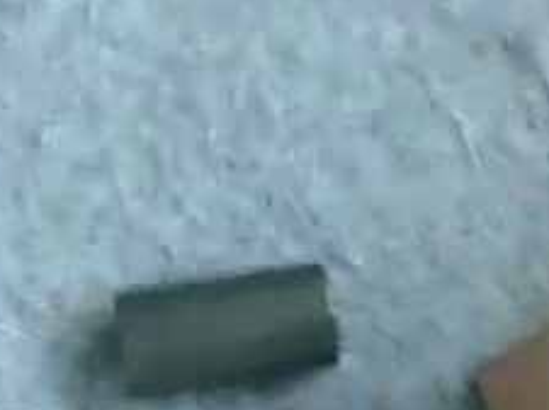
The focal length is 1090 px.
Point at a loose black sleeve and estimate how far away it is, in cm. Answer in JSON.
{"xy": [227, 326], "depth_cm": 16.9}
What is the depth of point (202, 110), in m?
0.189
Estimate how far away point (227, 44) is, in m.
0.192
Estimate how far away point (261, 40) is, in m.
0.192
